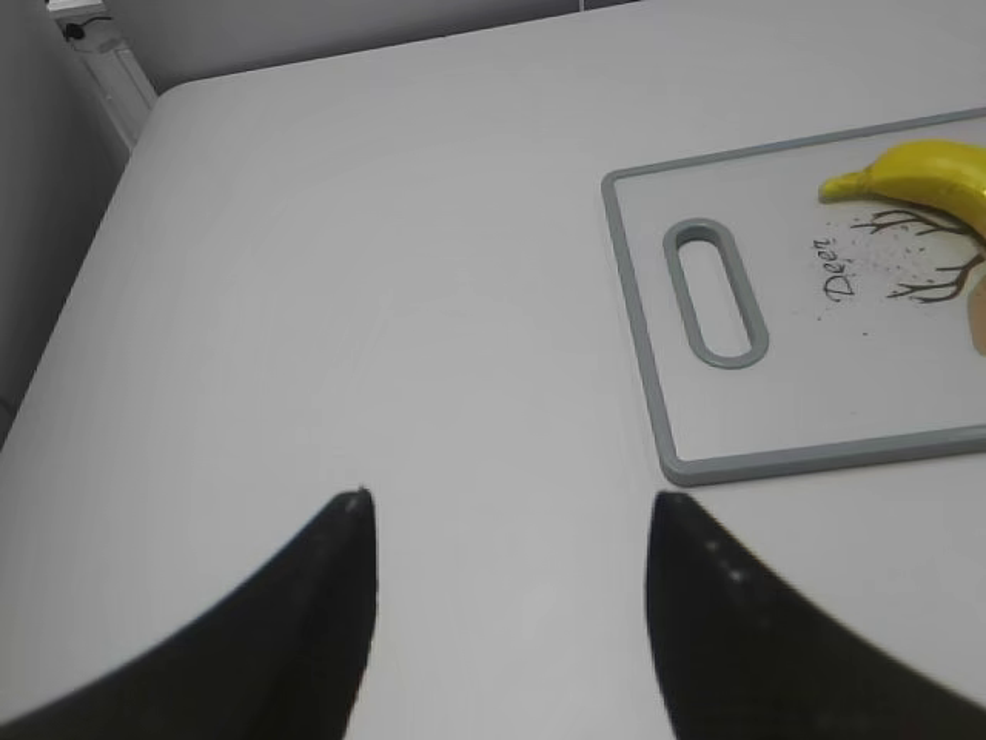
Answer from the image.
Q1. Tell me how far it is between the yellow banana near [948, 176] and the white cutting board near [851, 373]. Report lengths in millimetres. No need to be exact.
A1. 131

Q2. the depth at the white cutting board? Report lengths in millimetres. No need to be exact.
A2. 375

